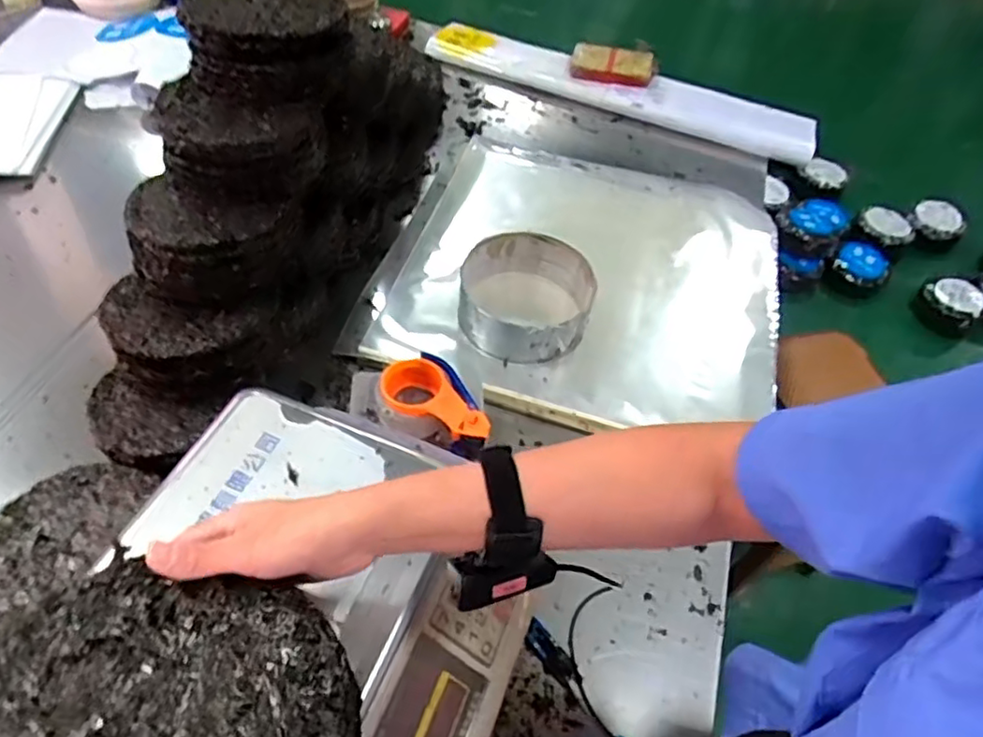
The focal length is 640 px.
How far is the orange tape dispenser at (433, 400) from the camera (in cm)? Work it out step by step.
Edge pixels: (379, 377), (490, 424)
Physical size ≈ 15.1 cm
Size in pixels = sqrt((490 - 379)^2 + (424 - 377)^2) = 121 px
Depth = focal length * physical size / size in pixels = 640 * 15.1 / 121 = 79.9 cm
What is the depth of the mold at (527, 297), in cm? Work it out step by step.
Edge pixels: (458, 297), (595, 297)
Physical size ≈ 21.2 cm
Size in pixels = 595 - 458 = 137 px
Depth = focal length * physical size / size in pixels = 640 * 21.2 / 137 = 99.0 cm
